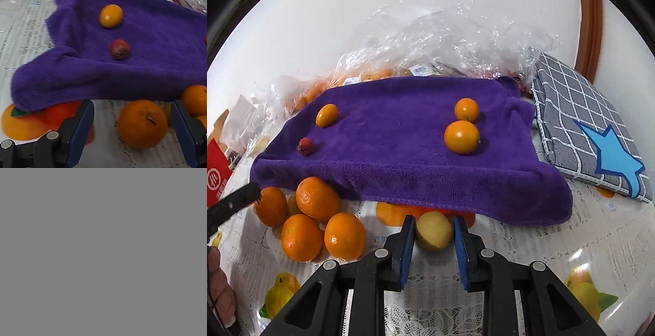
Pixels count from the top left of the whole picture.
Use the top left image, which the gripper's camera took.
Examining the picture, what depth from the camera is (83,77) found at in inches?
5.52

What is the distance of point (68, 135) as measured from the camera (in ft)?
0.269

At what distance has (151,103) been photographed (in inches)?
5.33

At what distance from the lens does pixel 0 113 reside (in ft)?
0.420

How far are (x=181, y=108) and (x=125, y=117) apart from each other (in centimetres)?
4.9

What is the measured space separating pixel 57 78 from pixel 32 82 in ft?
0.073

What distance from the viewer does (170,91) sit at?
0.547 feet

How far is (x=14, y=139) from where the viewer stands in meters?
0.119

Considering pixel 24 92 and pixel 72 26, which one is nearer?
pixel 24 92

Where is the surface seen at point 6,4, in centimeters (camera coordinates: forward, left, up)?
(22.3, 17.0, 12.2)

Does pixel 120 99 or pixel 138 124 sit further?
pixel 120 99

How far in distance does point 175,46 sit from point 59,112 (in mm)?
208

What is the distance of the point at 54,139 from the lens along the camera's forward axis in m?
0.078

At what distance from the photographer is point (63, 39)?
15.3 centimetres

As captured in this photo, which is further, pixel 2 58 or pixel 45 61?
pixel 2 58

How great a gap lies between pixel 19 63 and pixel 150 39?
7.49 inches

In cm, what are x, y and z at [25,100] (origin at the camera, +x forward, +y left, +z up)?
(13.4, 6.8, -1.6)

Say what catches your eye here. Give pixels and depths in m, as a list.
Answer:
- towel [149, 49]: 0.228 m
- orange [142, 123]: 0.120 m
